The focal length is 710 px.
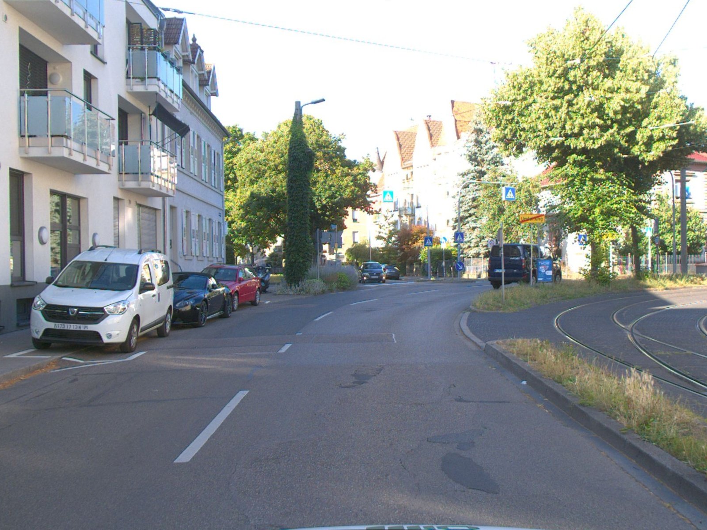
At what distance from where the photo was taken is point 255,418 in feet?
24.7

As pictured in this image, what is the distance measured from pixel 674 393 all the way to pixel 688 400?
0.94 ft

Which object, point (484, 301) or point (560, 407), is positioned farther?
point (484, 301)

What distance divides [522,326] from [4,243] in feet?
37.2

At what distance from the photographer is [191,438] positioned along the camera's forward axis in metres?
6.85

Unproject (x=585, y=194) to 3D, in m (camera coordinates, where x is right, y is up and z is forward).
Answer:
(10.20, 2.96, 30.93)

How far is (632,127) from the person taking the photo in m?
30.4

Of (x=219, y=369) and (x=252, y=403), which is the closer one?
(x=252, y=403)

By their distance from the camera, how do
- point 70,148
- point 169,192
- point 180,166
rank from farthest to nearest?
point 180,166, point 169,192, point 70,148

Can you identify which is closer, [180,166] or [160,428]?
[160,428]

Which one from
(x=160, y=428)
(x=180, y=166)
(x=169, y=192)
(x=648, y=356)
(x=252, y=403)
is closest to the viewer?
(x=160, y=428)

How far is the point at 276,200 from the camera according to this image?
54.5 meters

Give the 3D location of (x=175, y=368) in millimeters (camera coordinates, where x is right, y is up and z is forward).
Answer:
(-2843, -1571, 11543)

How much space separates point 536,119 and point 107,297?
72.8 feet

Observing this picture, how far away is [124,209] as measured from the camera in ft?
75.0

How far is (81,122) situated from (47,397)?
343 inches

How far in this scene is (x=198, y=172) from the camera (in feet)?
114

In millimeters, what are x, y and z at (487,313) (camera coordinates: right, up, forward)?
(3717, -1287, 19668)

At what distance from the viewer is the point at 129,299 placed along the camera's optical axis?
42.6 ft

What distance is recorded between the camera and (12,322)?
50.0 ft

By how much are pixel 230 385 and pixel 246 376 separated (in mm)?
724

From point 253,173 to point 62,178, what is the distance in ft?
126

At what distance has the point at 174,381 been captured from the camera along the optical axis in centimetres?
1031
